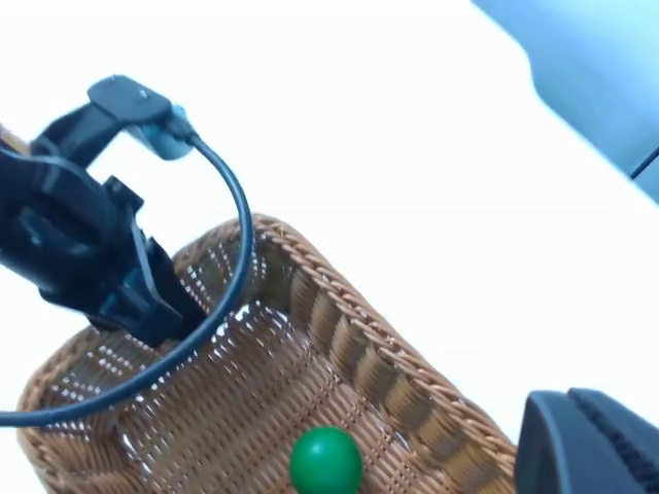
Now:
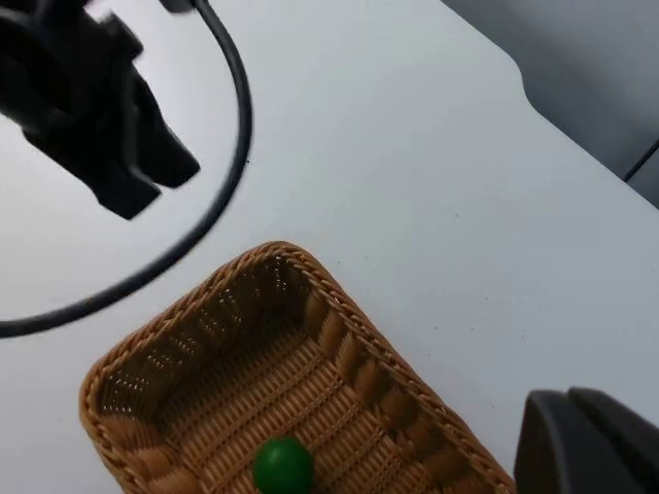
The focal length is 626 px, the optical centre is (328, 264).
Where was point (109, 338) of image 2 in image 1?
hidden
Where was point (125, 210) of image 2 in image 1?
moved
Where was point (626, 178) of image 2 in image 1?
[630, 178]
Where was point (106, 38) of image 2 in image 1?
moved
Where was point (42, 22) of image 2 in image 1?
moved
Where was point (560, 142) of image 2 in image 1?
[565, 139]
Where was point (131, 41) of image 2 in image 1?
moved
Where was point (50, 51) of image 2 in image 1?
moved
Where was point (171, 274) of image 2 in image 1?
hidden
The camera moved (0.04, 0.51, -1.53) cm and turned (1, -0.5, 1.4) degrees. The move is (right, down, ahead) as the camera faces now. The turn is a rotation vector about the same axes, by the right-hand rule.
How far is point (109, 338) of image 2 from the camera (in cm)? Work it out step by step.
In image 1: hidden, so can't triangulate
Estimated depth ≈ 50.8 cm
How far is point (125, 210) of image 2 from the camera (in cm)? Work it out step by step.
In image 1: it moved, so can't triangulate
Estimated depth ≈ 28.4 cm
